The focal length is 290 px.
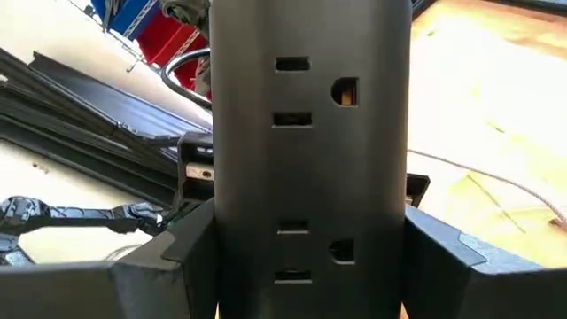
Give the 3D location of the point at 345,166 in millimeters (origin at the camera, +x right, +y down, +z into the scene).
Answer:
(15, 1, 70)

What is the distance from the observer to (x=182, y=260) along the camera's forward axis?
6.3 cm

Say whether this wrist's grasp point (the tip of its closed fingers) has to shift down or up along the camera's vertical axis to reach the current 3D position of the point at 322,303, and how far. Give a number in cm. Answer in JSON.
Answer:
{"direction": "down", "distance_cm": 2.0}

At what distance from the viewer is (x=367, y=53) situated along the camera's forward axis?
0.065m

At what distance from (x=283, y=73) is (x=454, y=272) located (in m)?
0.059

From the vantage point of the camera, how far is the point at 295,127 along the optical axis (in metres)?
0.069

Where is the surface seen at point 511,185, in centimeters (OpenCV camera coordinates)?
(24.2, 2.7, 30.4)

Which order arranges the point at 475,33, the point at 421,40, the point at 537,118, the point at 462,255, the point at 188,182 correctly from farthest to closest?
the point at 421,40, the point at 475,33, the point at 537,118, the point at 188,182, the point at 462,255

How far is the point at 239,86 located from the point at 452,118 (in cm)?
40.9

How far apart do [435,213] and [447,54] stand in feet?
0.908

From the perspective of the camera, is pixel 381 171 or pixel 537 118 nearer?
pixel 381 171

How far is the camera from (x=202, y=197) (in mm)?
212

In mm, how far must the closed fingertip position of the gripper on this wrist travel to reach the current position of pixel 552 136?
338

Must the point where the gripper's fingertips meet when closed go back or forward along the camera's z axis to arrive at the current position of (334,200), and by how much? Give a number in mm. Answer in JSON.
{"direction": "back", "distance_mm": 38}

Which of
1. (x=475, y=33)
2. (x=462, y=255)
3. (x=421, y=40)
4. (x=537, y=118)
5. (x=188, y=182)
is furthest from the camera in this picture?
(x=421, y=40)

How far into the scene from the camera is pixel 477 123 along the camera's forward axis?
366 millimetres

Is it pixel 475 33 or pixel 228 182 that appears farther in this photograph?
pixel 475 33

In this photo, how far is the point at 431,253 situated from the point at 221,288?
0.059m

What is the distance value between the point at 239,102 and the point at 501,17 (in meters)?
0.532

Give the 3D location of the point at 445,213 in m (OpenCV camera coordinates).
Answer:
(0.188, 0.063, 0.334)

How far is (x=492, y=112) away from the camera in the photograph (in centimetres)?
36.0

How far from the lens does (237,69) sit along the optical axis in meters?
0.068

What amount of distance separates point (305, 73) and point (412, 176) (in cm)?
17.3

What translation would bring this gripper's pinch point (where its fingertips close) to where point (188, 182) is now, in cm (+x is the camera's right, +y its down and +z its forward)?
(-8.1, -0.2, 10.4)

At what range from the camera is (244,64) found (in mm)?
67

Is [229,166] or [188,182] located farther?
[188,182]

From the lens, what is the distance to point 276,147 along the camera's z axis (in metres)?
0.070
